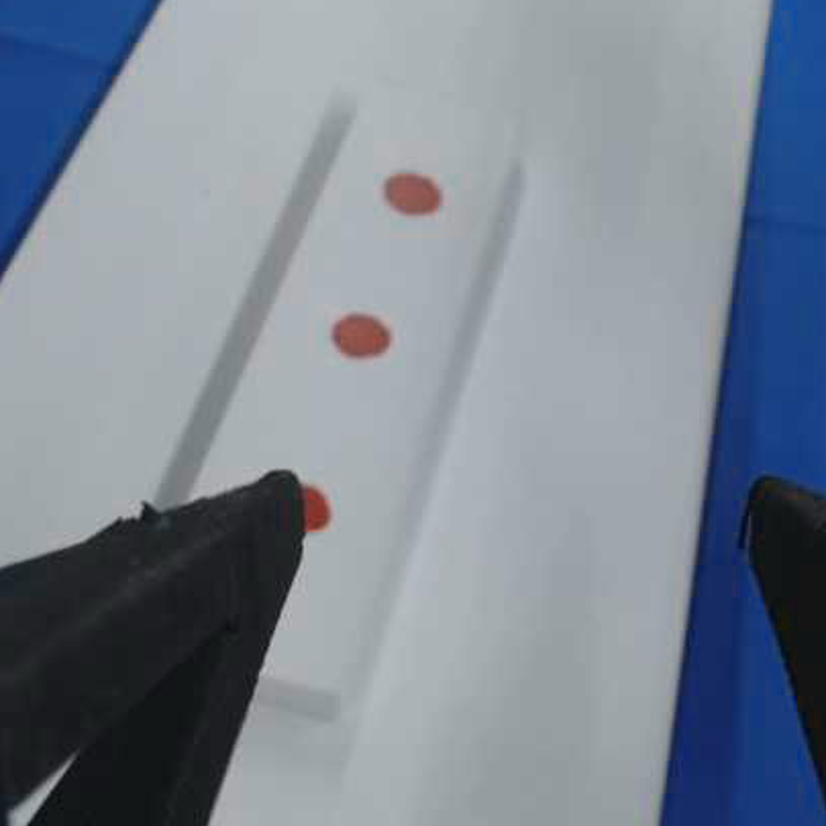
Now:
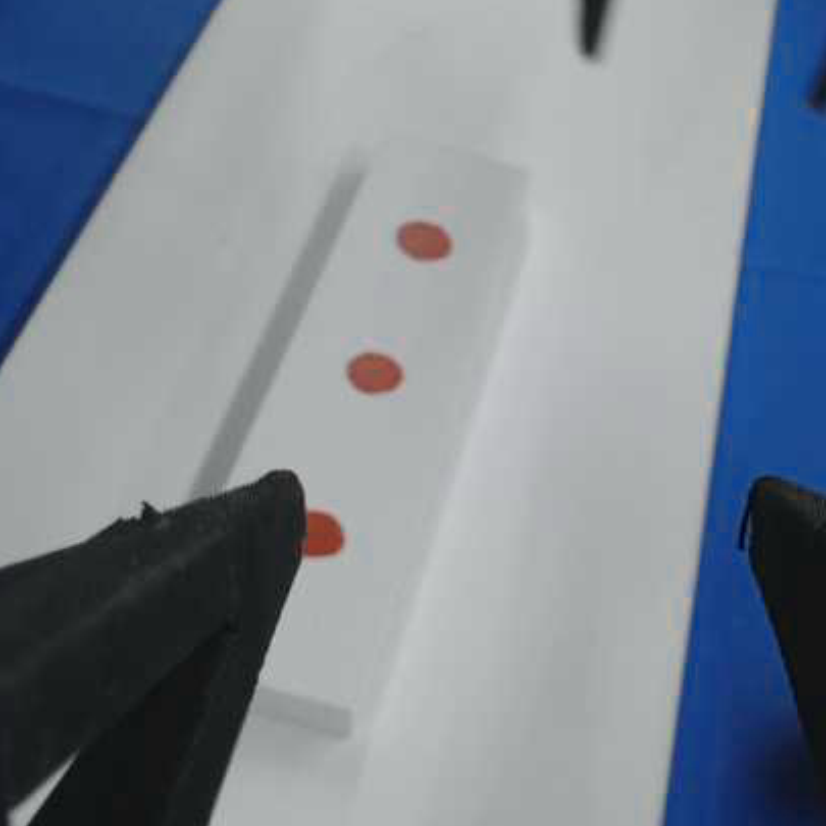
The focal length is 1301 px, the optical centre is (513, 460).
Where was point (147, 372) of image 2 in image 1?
[124, 334]
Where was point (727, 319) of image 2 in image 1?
[728, 276]
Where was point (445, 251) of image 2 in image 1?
[435, 205]
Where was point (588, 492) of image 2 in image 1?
[584, 461]
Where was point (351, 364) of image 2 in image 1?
[337, 326]
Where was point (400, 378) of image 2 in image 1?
[388, 341]
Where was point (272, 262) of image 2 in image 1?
[254, 216]
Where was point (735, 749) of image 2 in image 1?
[735, 730]
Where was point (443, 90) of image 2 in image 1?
[433, 32]
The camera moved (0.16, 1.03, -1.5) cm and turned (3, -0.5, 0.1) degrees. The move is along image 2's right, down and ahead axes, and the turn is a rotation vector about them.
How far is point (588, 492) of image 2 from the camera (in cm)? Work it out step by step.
In image 1: (584, 461)
Lens distortion: small
Without the rotation = (584, 461) rotated by (-3, 0.5, -0.1) degrees = (596, 529)
Parallax in y = 529 − 492 = 37 px
Pixels from centre = 529 − 460 = 69 px
Depth = (focal length × move down − pixels from centre × move ahead) ÷ parallax = (1301 × 1.03 − 69 × (-1.5)) ÷ 37 = (1340.03 − (-103.5)) ÷ 37 = 1443.53 ÷ 37 = 39.0 cm
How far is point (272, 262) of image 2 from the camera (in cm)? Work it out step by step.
In image 1: (254, 216)
Lens distortion: small
Without the rotation = (254, 216) rotated by (-3, 0.5, -0.1) degrees = (268, 287)
Parallax in y = 287 − 262 = 25 px
Pixels from centre = 287 − 460 = -173 px
Depth = (focal length × move down − pixels from centre × move ahead) ÷ parallax = (1301 × 1.03 − (-173) × (-1.5)) ÷ 25 = (1340.03 − 259.5) ÷ 25 = 1080.53 ÷ 25 = 43.2 cm
